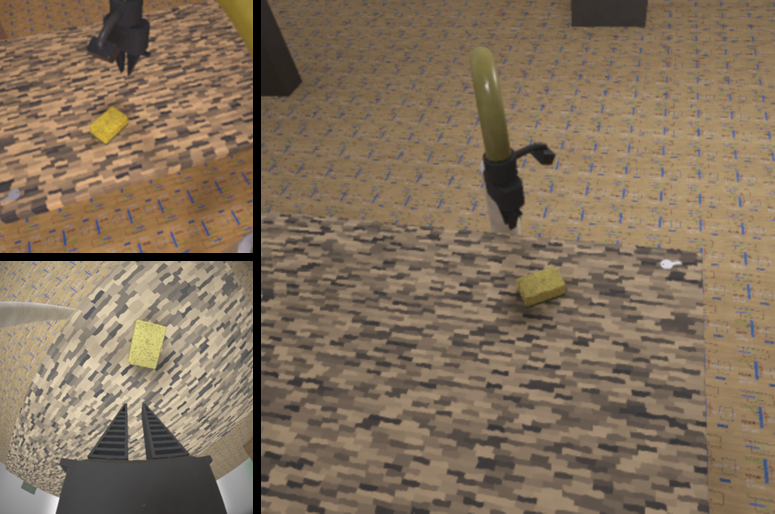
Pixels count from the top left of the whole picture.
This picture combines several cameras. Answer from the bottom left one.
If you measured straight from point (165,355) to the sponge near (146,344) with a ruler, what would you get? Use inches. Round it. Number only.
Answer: 3
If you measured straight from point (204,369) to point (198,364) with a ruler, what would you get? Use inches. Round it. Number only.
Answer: 1
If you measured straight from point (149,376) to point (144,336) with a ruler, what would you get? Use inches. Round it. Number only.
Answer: 4
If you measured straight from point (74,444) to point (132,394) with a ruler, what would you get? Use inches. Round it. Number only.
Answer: 12
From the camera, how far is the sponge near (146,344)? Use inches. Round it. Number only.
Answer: 10
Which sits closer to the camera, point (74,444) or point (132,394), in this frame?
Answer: point (132,394)
